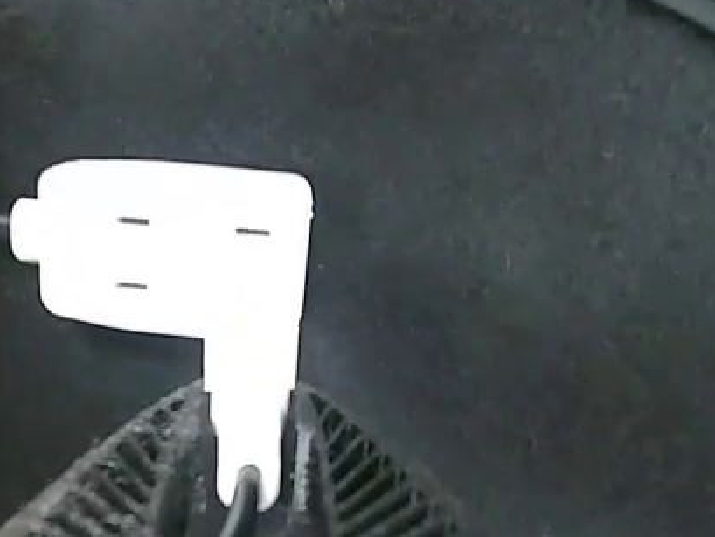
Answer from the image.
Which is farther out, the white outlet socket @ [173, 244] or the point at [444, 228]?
the point at [444, 228]
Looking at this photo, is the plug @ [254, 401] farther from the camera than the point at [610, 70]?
no
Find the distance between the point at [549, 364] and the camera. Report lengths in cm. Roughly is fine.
16 cm
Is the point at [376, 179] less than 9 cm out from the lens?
no
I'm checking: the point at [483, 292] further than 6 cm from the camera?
yes
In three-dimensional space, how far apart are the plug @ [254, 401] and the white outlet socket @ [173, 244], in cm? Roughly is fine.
3 cm
